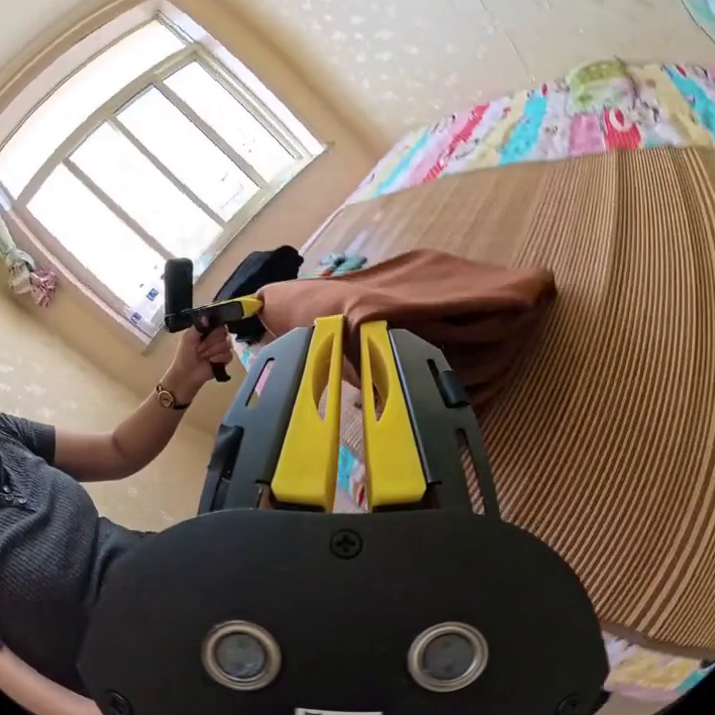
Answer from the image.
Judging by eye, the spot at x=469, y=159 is 67 cm from the camera.
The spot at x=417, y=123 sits 119 cm from the camera.
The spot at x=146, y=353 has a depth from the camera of 132 cm.
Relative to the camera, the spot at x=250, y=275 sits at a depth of 81 cm.
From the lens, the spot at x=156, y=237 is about 128 cm away.
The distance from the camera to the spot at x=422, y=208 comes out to 67 cm.
